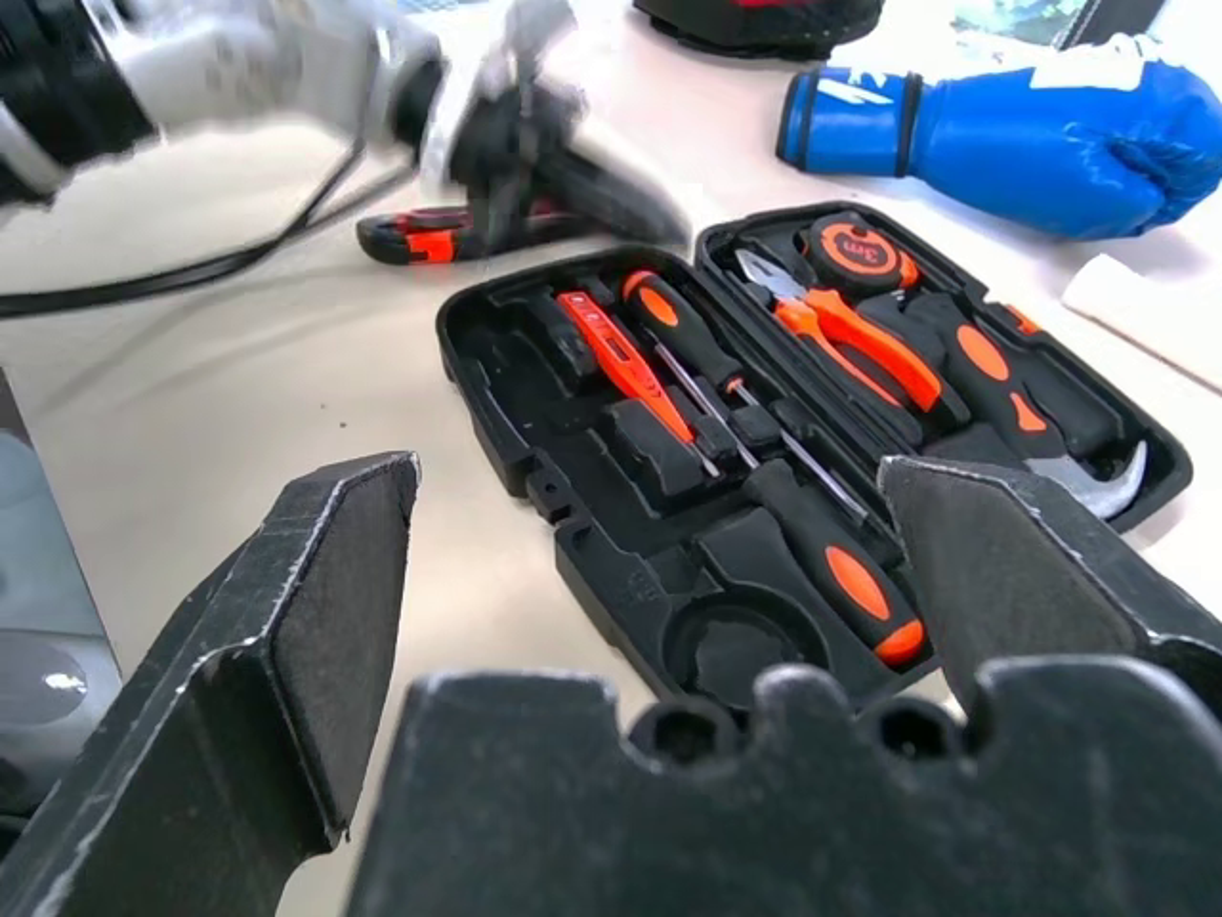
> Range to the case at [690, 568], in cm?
Approx. 28.0cm
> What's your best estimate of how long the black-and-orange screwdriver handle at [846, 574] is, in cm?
Approx. 9.1cm
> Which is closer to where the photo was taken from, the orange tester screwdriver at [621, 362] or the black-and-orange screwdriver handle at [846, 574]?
The black-and-orange screwdriver handle
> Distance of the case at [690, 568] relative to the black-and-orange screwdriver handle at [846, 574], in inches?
Approx. 2.3in
